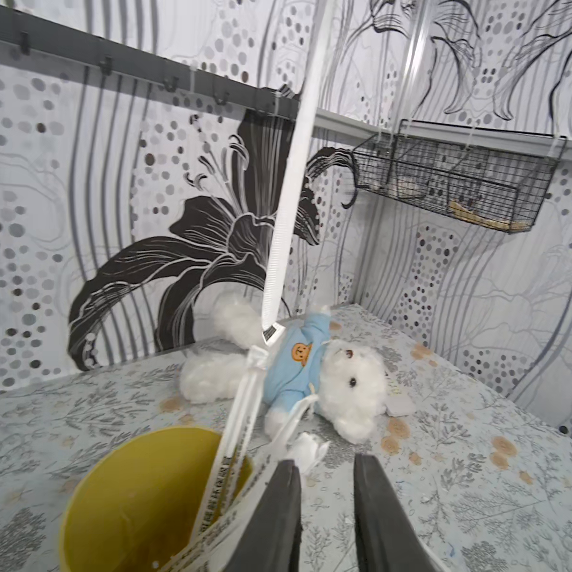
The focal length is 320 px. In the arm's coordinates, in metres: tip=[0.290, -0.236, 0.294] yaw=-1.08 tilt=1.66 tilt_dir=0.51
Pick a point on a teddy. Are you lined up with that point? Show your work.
Teddy: pixel (315, 364)
Going straight down, the gripper lands: below the picture
Gap right in the picture ≈ 0.031 m
Gap up in the picture ≈ 0.340 m
Picture right, in the arm's axes = (cos(yaw), sin(yaw)) = (cos(-1.08), sin(-1.08)) = (0.471, -0.882)
Picture up, in the arm's axes = (-sin(yaw), cos(yaw)) = (0.882, 0.471)
Move = gap right × picture right + gap up × picture up = 0.031 × (0.471, -0.882) + 0.340 × (0.882, 0.471) = (0.314, 0.133) m
Goal = tip + move = (0.290, -0.236) + (0.314, 0.133) = (0.604, -0.103) m
Length of the move = √(0.314² + 0.133²) = 0.341 m
Lined up (within 0.02 m)? 0.341 ≥ 0.02, so no
